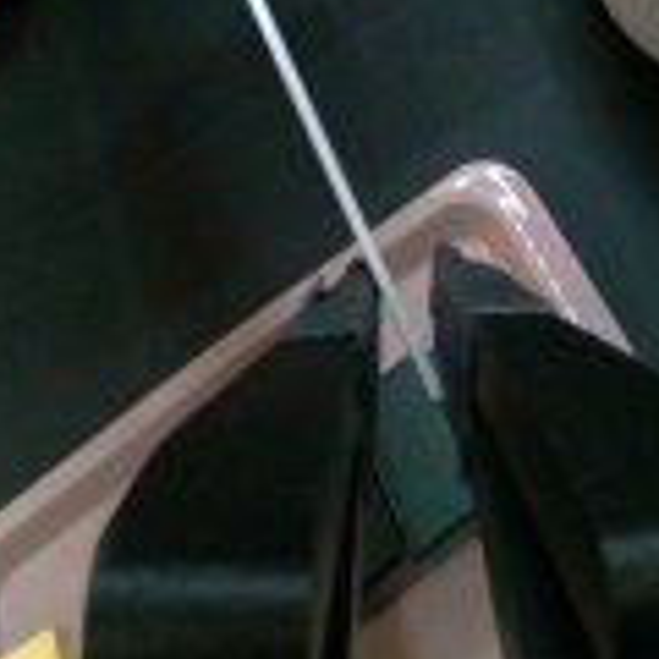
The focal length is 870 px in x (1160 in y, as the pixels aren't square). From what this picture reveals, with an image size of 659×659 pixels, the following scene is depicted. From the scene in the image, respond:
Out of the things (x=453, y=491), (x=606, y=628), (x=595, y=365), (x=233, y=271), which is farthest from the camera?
(x=233, y=271)

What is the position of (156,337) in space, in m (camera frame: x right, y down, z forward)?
(-0.058, 0.001, 0.296)

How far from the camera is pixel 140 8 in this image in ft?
1.07

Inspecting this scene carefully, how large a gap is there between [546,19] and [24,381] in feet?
0.66

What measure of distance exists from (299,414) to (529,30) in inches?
8.58

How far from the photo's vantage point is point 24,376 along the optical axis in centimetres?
30.5

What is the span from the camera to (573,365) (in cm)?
10.0

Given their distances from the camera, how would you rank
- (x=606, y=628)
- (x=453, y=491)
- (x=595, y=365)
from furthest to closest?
(x=453, y=491)
(x=595, y=365)
(x=606, y=628)

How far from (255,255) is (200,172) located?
0.108 feet

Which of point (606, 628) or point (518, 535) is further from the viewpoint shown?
point (518, 535)

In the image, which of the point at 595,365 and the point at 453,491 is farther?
the point at 453,491

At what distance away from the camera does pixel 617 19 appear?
0.834 ft

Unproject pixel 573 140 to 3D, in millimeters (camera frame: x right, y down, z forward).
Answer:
(79, -46, 273)

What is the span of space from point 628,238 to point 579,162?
24mm

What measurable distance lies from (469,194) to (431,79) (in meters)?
0.04

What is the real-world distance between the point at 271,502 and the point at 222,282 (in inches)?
8.52

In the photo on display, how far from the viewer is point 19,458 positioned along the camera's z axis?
0.30 meters

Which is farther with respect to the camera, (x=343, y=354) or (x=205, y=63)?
(x=205, y=63)

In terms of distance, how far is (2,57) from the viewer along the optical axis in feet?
1.11

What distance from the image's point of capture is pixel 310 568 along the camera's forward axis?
0.07 m

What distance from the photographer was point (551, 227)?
258mm

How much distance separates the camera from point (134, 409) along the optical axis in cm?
28.3

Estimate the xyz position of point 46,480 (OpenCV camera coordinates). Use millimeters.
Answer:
(-90, 35, 284)
